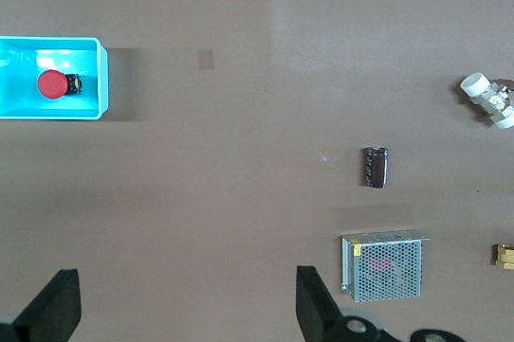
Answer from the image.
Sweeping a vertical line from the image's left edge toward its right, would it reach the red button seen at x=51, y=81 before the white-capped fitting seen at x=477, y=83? yes
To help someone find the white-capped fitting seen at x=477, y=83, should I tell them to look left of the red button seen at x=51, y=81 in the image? no
